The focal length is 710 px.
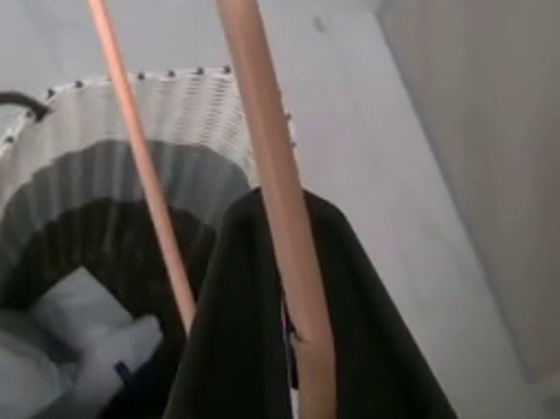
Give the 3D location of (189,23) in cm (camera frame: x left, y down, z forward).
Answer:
(17.4, -35.6, 135.2)

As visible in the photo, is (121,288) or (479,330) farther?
(479,330)

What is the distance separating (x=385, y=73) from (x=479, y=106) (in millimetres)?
226

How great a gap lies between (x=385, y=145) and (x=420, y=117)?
106mm

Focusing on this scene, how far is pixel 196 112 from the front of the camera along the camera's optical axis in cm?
85.4

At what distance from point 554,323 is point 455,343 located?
0.534ft

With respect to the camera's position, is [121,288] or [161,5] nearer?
[121,288]

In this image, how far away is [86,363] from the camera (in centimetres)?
101.0

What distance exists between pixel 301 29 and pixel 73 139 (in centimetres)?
71.3

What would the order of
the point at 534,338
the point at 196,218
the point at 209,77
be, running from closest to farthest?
the point at 209,77, the point at 196,218, the point at 534,338

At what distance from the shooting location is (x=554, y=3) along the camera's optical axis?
112.8 cm

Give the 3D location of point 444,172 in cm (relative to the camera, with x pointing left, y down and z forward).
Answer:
(-31.0, -7.0, 137.7)

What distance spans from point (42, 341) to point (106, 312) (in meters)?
0.113

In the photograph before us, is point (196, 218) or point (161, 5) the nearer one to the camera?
point (196, 218)

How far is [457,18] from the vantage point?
131.0cm

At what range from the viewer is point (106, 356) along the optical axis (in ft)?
3.343

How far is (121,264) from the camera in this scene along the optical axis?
110.3 centimetres

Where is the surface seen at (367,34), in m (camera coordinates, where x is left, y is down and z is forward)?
(-0.174, -0.354, 1.458)

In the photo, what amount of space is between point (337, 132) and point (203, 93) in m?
0.561

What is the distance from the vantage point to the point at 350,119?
1.368 m

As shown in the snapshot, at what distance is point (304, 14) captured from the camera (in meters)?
1.433

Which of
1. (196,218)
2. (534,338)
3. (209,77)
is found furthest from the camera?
(534,338)

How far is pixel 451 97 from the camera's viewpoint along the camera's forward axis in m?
1.344
